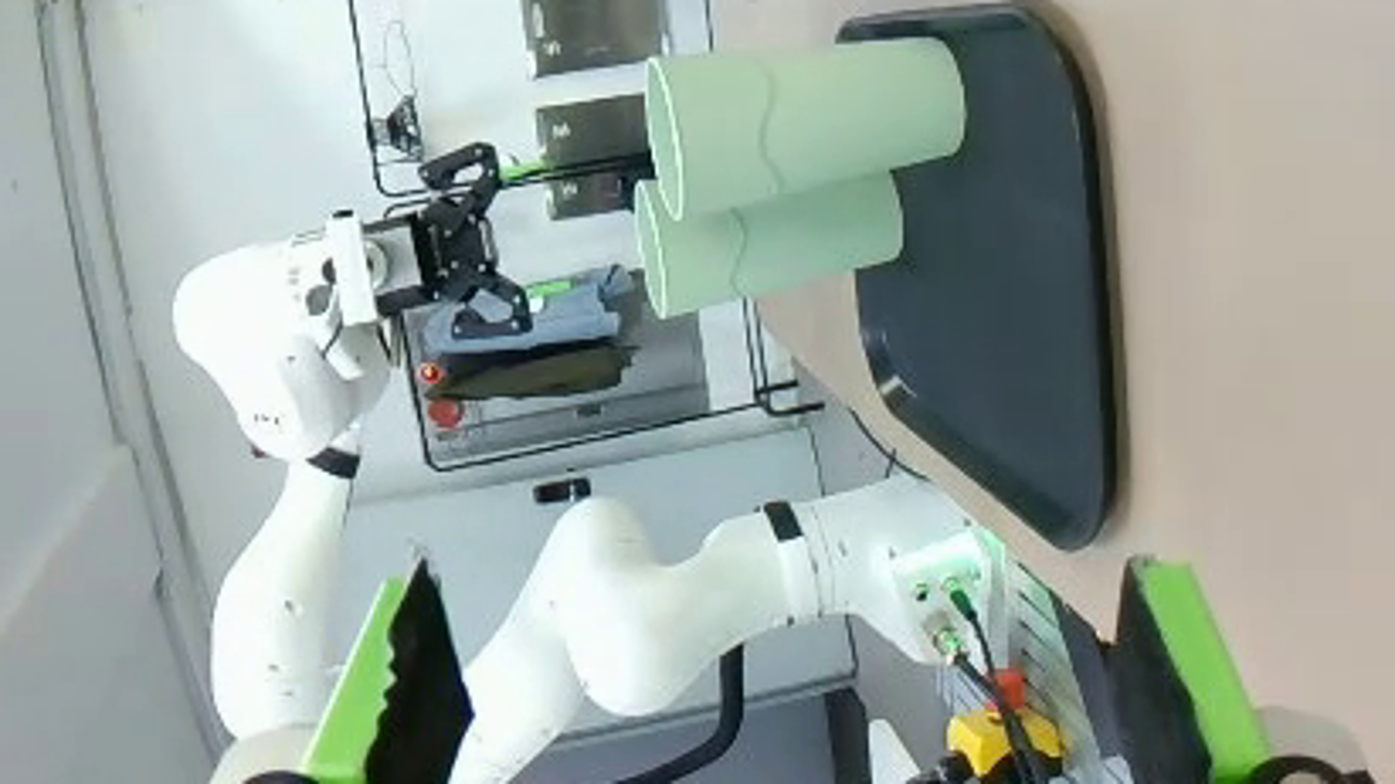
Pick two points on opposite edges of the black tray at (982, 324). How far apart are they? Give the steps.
Physical size ≈ 26.7 cm
Opposite edges: (959, 7), (1002, 501)
Apparent size = √((1002 - 959)² + (501 - 7)²) = 496 px
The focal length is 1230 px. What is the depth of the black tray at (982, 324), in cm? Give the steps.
Distance = focal length × physical size / apparent size = 1230 × 26.7 / 496 = 66.2 cm
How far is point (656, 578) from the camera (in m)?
1.036
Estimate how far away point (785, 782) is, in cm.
514.8
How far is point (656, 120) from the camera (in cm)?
66.5
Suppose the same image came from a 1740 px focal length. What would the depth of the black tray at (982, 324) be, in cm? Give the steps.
Distance = focal length × physical size / apparent size = 1740 × 26.7 / 496 = 93.7 cm
